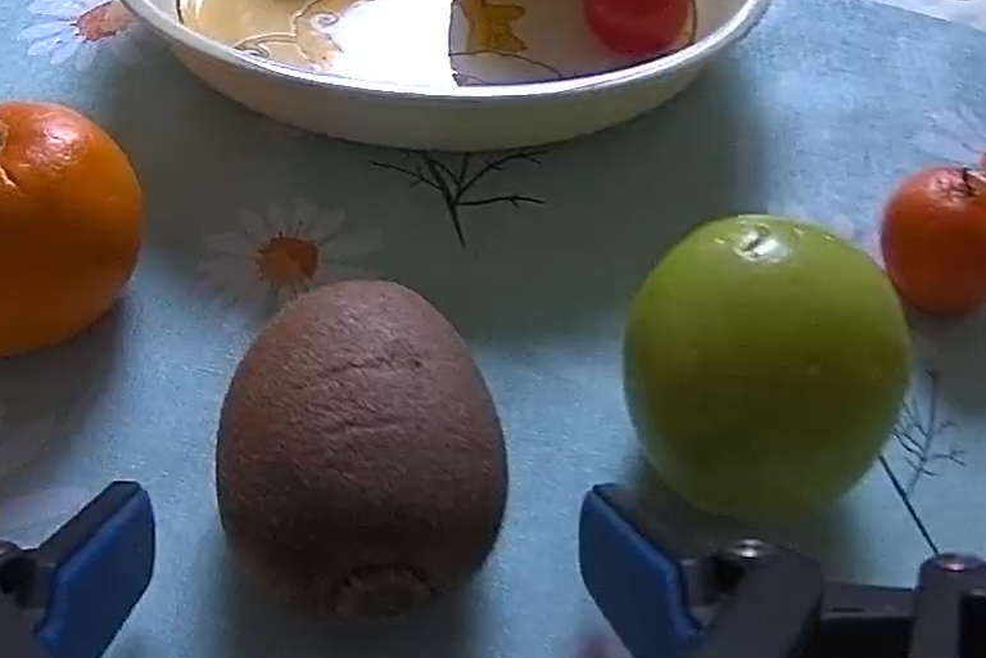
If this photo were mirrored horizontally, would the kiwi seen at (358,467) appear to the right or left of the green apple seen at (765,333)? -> right
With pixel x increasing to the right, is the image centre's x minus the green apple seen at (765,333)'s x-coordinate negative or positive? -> negative
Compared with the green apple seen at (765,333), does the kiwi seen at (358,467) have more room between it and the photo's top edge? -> yes
